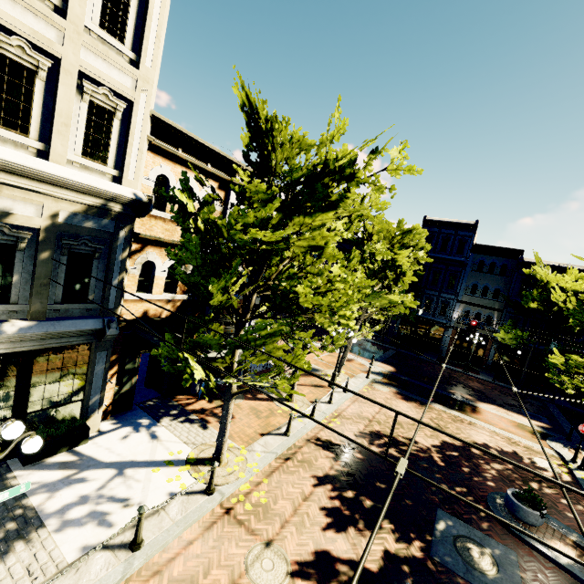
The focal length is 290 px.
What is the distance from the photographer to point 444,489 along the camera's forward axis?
2.39 meters

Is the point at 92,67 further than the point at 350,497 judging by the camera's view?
No

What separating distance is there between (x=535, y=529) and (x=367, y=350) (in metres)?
18.0

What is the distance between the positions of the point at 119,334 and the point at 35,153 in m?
5.31

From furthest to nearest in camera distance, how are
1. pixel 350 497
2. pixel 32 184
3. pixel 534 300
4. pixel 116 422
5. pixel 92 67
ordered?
pixel 534 300 → pixel 116 422 → pixel 350 497 → pixel 92 67 → pixel 32 184

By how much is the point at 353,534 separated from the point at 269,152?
9.84m

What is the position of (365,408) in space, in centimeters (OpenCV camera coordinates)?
(382, 605, 1517)

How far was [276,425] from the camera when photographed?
1164cm

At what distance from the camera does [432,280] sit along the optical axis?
1280 inches

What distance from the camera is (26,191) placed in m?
6.44

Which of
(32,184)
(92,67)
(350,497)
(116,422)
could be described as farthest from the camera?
(116,422)

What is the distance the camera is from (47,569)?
5391 mm

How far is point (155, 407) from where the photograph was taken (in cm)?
1105

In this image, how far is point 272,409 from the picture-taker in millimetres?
12820

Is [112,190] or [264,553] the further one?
[112,190]

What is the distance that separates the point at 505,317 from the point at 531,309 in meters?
4.76

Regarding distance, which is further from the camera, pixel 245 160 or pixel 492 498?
pixel 492 498

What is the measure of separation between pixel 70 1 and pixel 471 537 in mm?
16777

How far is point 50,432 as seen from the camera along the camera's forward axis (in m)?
7.72

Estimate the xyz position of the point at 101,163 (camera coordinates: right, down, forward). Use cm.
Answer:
(-500, -337, 768)

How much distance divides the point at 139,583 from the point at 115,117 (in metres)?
10.5

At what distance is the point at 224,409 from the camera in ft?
28.2

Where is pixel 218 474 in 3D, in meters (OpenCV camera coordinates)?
(-2.13, 5.29, 8.48)
